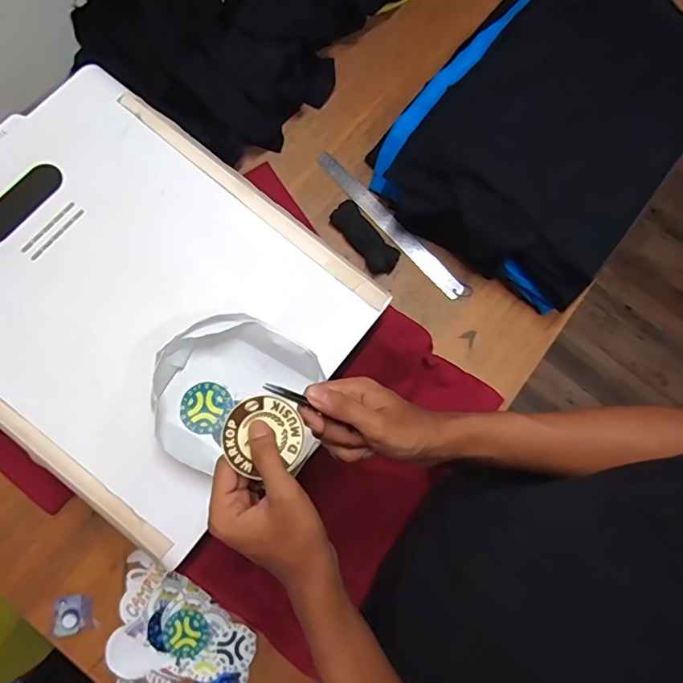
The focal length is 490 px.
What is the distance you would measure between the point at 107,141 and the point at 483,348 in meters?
0.60

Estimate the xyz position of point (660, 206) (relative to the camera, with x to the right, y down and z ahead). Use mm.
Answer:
(1128, -479, 1734)

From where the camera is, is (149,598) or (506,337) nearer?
(149,598)

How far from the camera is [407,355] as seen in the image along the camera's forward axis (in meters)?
0.70

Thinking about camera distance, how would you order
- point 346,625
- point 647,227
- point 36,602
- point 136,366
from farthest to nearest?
point 647,227 → point 36,602 → point 136,366 → point 346,625

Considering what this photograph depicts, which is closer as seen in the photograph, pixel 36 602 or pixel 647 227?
pixel 36 602

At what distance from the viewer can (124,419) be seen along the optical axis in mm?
539

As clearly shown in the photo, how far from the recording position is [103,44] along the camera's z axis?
787mm

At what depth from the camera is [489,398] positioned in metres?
0.74

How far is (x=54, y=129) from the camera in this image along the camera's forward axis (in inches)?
23.77

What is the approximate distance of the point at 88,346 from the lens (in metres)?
0.56

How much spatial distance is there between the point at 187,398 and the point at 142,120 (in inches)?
14.19

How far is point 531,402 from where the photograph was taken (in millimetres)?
1557

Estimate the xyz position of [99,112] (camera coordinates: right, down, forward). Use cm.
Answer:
(-30.3, -28.6, 61.2)

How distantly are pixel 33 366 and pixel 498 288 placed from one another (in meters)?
0.65

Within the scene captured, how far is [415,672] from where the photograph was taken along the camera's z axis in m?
0.62

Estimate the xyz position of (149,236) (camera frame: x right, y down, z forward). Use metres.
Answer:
(-0.229, -0.125, 0.582)

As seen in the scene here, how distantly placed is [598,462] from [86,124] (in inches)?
26.62

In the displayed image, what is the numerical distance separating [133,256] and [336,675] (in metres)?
0.47

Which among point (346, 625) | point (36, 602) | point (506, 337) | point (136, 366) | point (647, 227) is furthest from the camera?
point (647, 227)

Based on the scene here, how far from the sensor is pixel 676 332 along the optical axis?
165.0cm

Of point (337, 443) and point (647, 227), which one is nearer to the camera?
point (337, 443)

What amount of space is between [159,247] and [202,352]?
0.14 m
